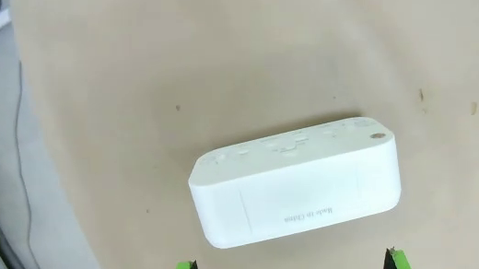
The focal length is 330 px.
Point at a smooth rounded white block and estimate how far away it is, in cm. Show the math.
Position in the image: (297, 182)
Opposite edges: (195, 205), (397, 157)
Size in pixels = sqrt((397 - 195)^2 + (205 - 157)^2) = 208 px
Real size ≈ 12.9 cm
Distance = focal length * real size / size in pixels = 330 * 12.9 / 208 = 20.5 cm
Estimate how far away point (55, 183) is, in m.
1.250
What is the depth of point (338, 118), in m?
0.254
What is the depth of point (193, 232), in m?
0.289
